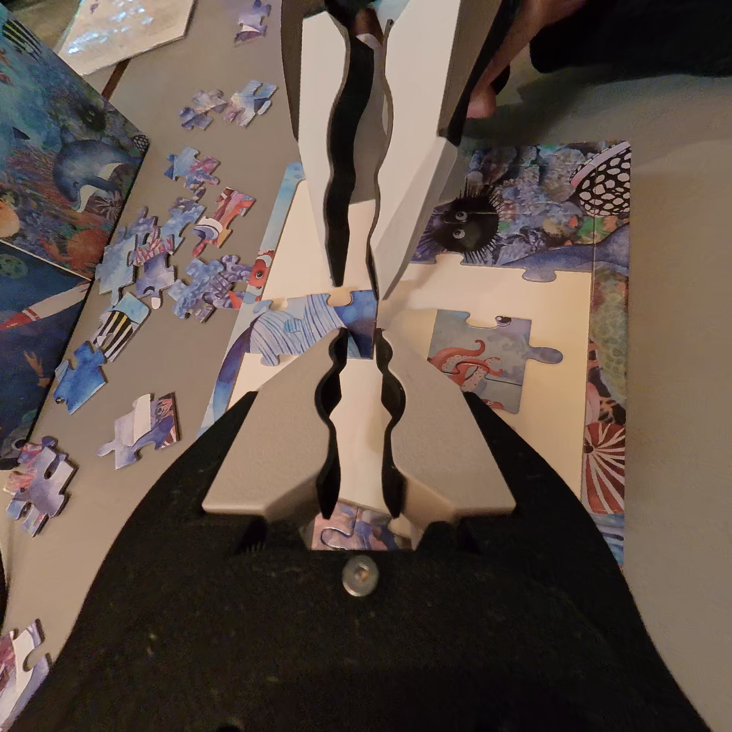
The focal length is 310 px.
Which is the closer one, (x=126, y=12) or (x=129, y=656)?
(x=129, y=656)

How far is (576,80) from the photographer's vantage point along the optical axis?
0.620 ft

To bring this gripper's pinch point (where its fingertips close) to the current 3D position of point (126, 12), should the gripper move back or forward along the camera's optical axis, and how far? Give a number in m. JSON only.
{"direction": "forward", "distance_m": 0.230}

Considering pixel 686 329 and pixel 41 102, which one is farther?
pixel 41 102

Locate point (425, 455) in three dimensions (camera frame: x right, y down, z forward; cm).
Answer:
(1.5, 2.2, 7.6)

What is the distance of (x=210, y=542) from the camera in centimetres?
5.8

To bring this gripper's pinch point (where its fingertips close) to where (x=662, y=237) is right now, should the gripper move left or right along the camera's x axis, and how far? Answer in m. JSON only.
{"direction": "right", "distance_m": 0.146}

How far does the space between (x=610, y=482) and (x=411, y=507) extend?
11.1cm

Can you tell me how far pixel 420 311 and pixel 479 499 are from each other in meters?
0.12

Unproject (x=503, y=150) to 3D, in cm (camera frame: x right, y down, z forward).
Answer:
(8.4, -13.2, 18.8)

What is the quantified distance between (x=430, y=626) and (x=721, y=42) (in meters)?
0.28

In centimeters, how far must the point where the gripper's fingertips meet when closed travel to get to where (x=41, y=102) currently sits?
30.6

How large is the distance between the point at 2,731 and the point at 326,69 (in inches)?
14.50

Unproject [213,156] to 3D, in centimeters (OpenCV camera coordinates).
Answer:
(-13.1, -17.9, 26.3)

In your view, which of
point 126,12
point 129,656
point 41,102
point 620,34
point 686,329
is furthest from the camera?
point 126,12

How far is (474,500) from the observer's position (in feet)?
0.22

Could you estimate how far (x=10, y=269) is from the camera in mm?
213

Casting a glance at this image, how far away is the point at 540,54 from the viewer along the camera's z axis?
17.9 centimetres

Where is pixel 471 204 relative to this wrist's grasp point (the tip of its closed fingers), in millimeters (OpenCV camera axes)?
(63, -82, 31)

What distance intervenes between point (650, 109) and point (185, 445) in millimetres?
332

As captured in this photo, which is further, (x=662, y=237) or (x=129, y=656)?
(x=662, y=237)

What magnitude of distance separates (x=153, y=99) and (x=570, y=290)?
42.6 centimetres

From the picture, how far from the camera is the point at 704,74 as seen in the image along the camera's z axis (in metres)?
0.17

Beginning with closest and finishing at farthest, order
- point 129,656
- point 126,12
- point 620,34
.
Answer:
point 129,656
point 620,34
point 126,12

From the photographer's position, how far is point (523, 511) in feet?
0.21

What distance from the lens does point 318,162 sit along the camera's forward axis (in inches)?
5.29

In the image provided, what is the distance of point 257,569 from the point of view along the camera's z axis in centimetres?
5.1
